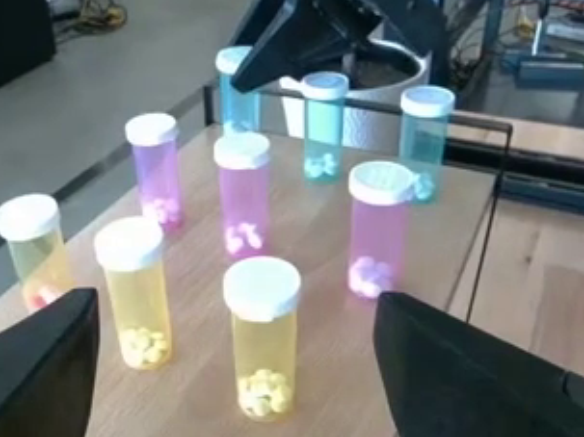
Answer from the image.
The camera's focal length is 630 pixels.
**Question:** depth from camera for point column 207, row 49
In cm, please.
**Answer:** About 354.1 cm

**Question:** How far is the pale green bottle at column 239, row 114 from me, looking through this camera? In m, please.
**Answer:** About 0.403 m

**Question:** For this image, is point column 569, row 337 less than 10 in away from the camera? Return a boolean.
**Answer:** False

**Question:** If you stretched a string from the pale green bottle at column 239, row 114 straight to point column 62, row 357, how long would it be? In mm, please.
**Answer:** About 337 mm

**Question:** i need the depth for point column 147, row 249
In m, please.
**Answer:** About 0.233 m

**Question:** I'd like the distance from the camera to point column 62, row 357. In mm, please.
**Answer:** About 77 mm

